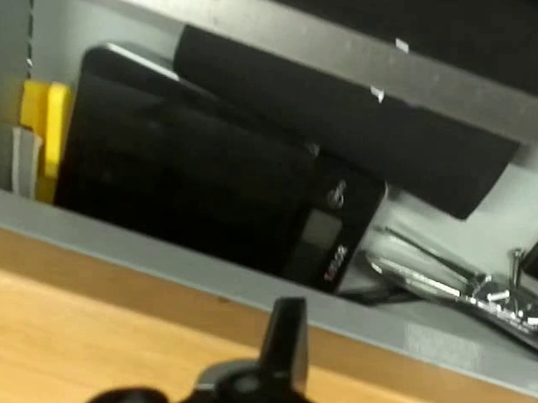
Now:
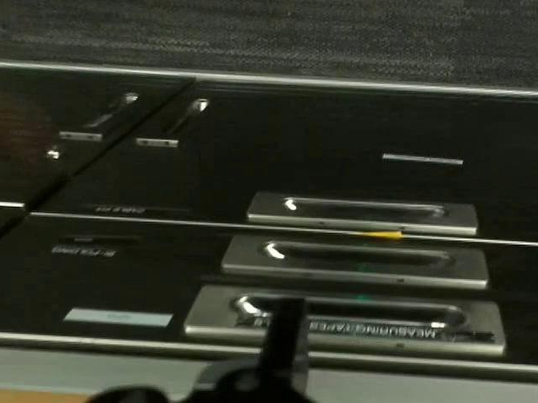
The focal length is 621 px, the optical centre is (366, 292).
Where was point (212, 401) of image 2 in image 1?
on the gripper
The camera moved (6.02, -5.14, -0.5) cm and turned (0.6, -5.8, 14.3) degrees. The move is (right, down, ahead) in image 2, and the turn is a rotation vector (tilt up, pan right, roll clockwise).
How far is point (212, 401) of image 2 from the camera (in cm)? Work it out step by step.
In image 1: it moves with the camera, so can't triangulate
Depth by eye ≈ 11.5 cm
